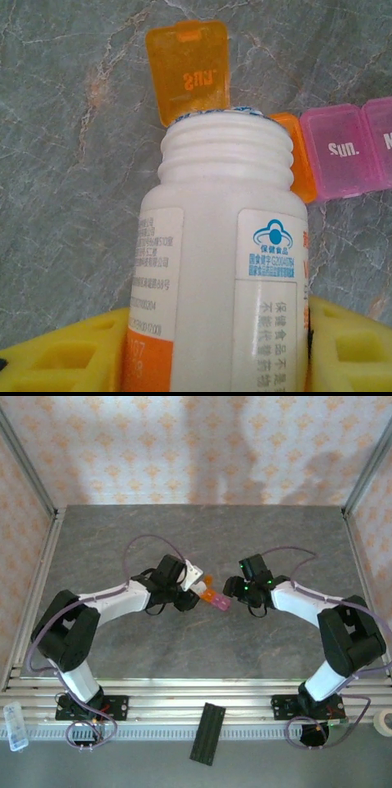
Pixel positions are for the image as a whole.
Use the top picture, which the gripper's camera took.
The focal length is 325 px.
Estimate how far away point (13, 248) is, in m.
0.143
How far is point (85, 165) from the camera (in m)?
0.152
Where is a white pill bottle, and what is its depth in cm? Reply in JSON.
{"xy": [226, 248], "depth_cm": 6.5}
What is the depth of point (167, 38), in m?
0.108
